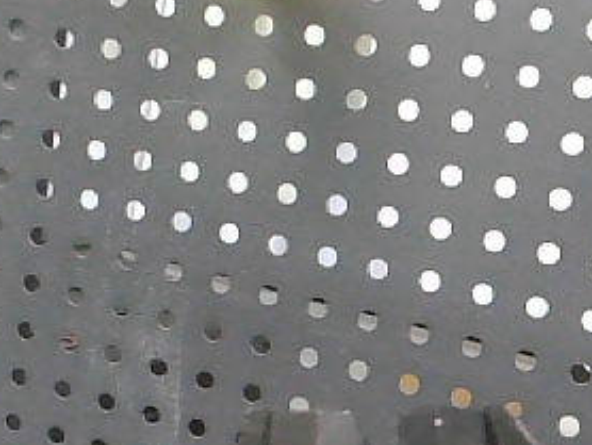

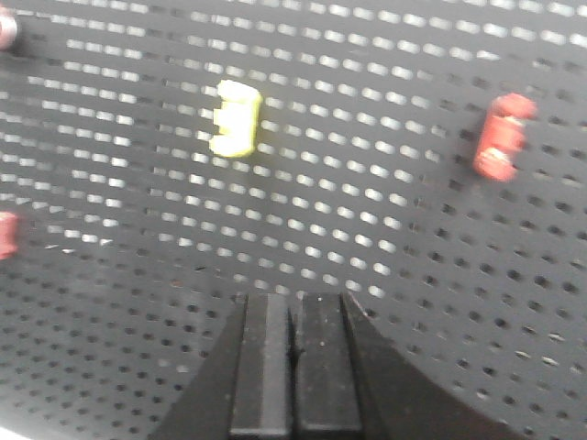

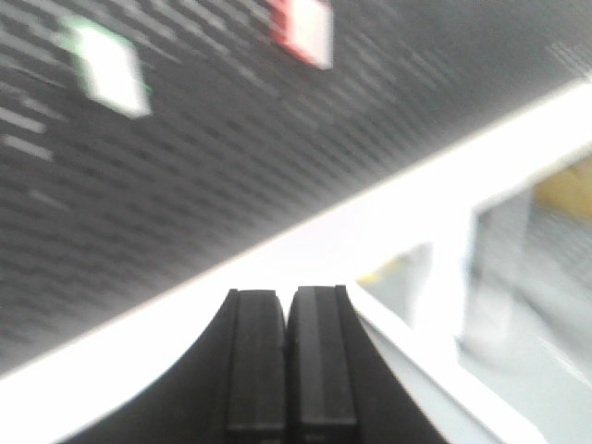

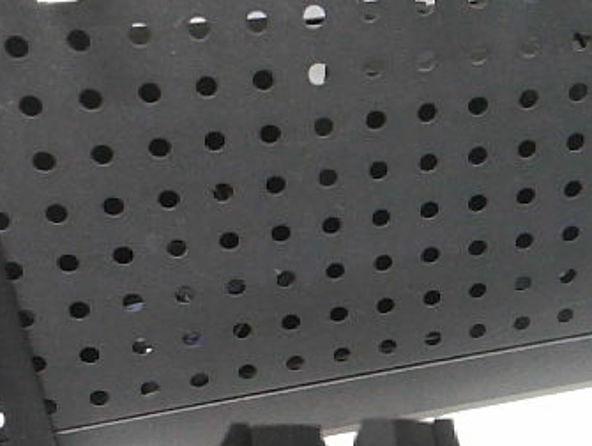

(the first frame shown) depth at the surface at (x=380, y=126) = 31.2 centimeters
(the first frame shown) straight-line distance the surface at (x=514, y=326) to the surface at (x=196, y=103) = 11.9 centimeters
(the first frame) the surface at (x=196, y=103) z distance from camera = 32.9 centimeters
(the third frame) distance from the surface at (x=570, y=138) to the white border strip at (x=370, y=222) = 33.2 centimeters
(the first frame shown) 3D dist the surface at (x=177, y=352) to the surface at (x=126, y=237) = 4.0 centimeters
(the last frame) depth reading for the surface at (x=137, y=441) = 29.4 centimeters
